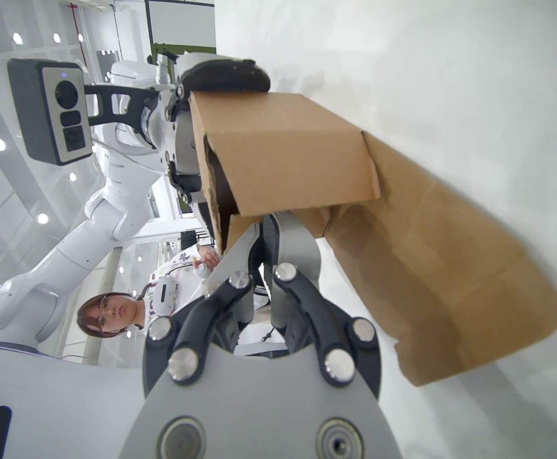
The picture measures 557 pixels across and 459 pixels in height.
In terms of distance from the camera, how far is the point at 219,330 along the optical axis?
7.2cm

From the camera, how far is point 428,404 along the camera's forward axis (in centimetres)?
8.8

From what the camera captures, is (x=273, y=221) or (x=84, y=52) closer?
(x=273, y=221)

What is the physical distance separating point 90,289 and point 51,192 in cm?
210.9

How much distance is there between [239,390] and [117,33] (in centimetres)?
701.3

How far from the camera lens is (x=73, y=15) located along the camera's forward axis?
156.22 inches

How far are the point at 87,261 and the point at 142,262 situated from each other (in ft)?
17.931

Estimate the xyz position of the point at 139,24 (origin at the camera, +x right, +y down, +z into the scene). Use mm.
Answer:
(-3004, -4202, 4153)

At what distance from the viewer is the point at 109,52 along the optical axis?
4555 millimetres

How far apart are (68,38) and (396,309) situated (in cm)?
740.1

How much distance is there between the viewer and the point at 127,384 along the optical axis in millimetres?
339

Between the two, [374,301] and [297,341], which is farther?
[374,301]

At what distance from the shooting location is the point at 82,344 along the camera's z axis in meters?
3.439

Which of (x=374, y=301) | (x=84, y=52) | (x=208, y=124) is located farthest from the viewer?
(x=84, y=52)

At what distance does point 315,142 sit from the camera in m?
0.097

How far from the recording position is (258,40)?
0.217 metres

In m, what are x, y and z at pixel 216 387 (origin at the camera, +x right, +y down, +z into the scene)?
(-0.016, 0.045, 0.051)

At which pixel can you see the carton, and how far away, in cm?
(283,152), 9.2 cm
